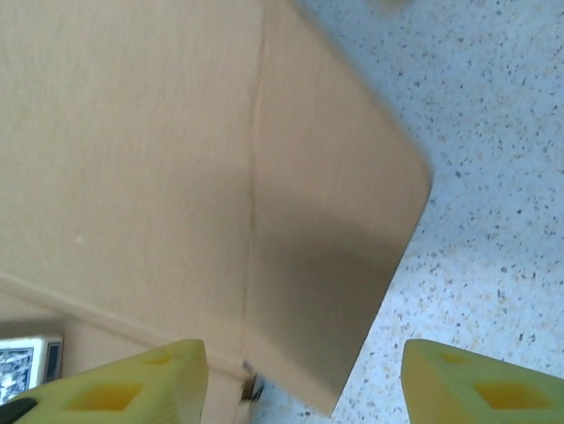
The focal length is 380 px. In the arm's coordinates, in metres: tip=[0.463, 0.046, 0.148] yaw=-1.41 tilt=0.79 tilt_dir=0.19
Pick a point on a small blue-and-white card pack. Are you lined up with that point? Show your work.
Small blue-and-white card pack: pixel (21, 364)
Spot straight below the gripper: (310, 352)
Gap right in the picture ≈ -0.160 m
Gap up in the picture ≈ -0.006 m
Picture right, in the arm's axes = (cos(yaw), sin(yaw)) = (cos(-1.41), sin(-1.41)) = (0.160, -0.987)
Picture up, in the arm's axes = (-sin(yaw), cos(yaw)) = (0.987, 0.160)
Move = gap right × picture right + gap up × picture up = -0.160 × (0.160, -0.987) + (-0.006) × (0.987, 0.160) = (-0.032, 0.157) m
Target = tip + move = (0.463, 0.046) + (-0.032, 0.157) = (0.431, 0.203) m
Distance to move = √((-0.032)² + 0.157²) = 0.160 m
Lined up (within 0.02 m)? 0.160 ≥ 0.02, so no
